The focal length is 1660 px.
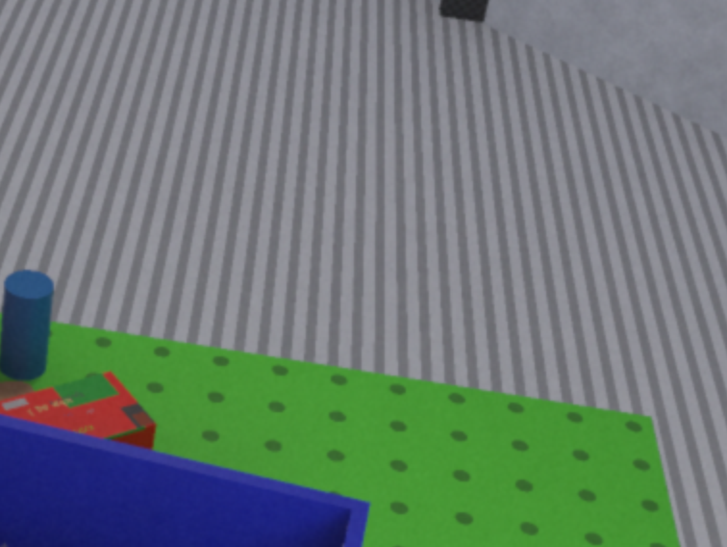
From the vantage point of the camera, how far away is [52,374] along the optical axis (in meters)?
1.31

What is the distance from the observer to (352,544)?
3.128ft

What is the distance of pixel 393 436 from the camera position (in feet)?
4.34

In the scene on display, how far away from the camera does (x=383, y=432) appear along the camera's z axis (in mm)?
1323

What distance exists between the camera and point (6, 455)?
3.256 feet

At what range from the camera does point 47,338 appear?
128.5cm

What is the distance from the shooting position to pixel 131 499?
99.7cm
